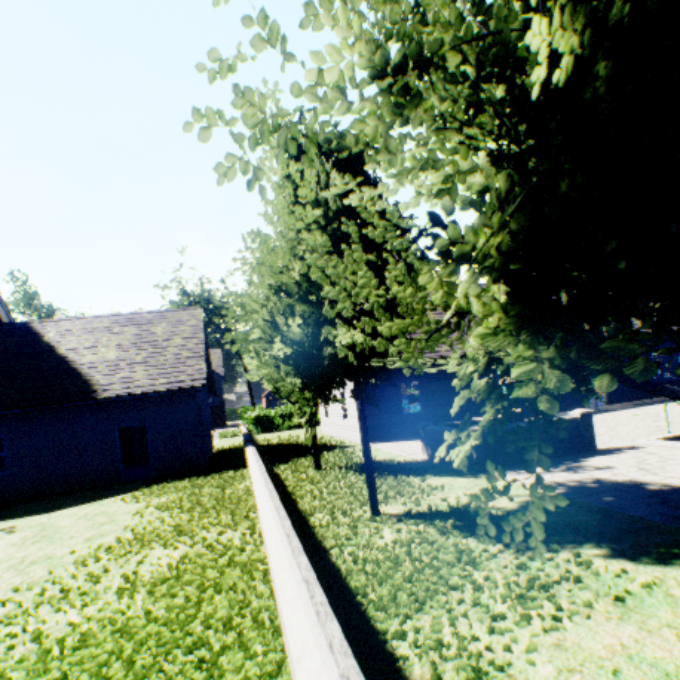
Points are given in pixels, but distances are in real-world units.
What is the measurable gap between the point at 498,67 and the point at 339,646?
309cm

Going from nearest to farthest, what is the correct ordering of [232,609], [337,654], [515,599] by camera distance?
[337,654] → [515,599] → [232,609]

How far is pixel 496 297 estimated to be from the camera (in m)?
2.44

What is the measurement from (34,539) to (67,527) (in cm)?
87

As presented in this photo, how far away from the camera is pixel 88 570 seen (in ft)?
25.1

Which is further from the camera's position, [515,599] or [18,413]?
[18,413]

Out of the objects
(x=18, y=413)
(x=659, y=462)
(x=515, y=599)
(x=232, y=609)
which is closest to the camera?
(x=515, y=599)

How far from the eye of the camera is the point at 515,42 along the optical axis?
6.61 ft

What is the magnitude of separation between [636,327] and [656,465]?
18076 mm

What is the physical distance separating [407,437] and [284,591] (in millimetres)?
18158

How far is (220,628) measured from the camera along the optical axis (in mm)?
4869

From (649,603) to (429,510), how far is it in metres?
4.49

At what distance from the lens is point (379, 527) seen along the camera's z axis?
7.72 metres

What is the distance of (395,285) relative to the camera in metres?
2.88

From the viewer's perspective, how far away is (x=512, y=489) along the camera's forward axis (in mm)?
9375

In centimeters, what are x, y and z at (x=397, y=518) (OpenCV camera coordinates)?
(102, 319, 813)

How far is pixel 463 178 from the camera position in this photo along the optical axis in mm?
2128

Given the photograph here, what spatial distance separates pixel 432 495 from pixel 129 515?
768cm

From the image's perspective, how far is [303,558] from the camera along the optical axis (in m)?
4.55

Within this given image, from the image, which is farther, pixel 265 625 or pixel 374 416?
pixel 374 416

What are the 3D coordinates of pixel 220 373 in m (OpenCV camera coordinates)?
(-16.24, 4.88, 64.87)

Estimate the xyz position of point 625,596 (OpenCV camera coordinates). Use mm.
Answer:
(2860, 2571, 4512)

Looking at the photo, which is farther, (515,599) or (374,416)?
(374,416)
